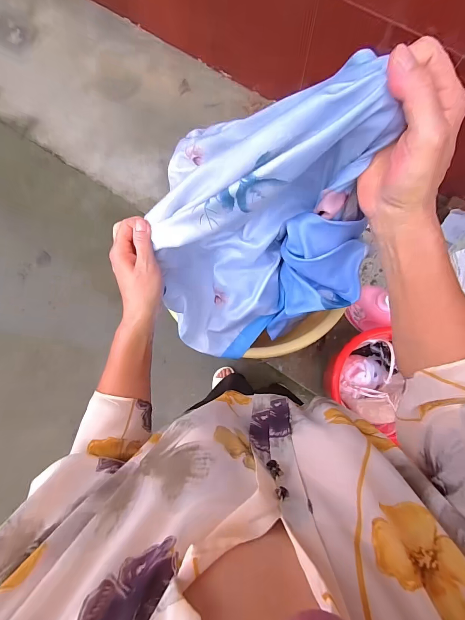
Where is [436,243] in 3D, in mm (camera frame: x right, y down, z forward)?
(177, -58, 257)

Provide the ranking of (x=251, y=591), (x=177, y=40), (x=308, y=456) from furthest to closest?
(x=177, y=40) > (x=308, y=456) > (x=251, y=591)

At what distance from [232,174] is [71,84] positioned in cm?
214.8

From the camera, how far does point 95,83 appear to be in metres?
1.787

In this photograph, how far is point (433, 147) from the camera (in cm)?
20.5

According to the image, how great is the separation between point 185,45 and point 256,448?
102.99 inches

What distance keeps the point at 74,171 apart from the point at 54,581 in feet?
6.369

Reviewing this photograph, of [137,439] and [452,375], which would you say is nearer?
[452,375]

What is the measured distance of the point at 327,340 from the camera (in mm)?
1074

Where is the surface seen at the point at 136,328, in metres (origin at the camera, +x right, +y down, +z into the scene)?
(-0.123, 0.024, 0.380)

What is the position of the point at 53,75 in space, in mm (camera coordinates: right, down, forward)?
(-1080, -1412, 1787)

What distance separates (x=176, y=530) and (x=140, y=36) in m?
2.486

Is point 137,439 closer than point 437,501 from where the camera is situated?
No

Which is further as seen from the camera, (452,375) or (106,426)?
(106,426)

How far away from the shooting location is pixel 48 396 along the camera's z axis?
1584 mm

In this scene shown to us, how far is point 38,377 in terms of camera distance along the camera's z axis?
5.091 ft

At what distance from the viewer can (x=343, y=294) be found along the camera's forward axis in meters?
0.410

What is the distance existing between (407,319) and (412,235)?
0.091 metres

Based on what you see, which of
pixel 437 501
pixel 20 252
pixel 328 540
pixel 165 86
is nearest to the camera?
pixel 328 540

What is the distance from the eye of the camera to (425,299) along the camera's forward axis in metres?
0.284

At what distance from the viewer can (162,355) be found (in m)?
1.438

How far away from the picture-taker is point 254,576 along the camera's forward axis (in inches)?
7.28

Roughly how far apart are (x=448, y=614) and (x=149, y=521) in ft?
0.604
